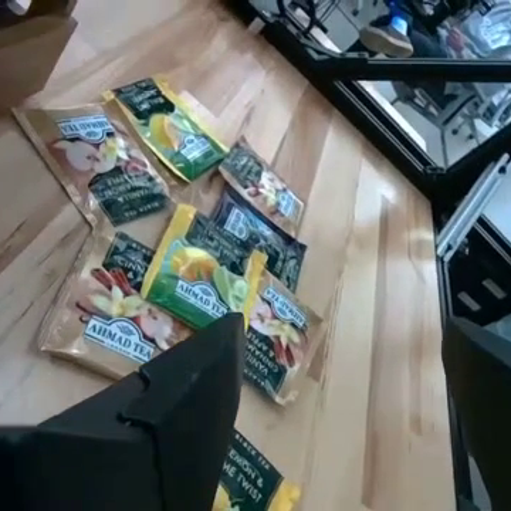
direction to move the brand label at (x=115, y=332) to reach the tea bag at (x=242, y=220), left or right: right
the brand label is the destination; in depth from the camera, the tea bag at (x=242, y=220) goes closer
For the brand label versus the tea bag at (x=242, y=220) in the camera frame, the vertical direction is down.
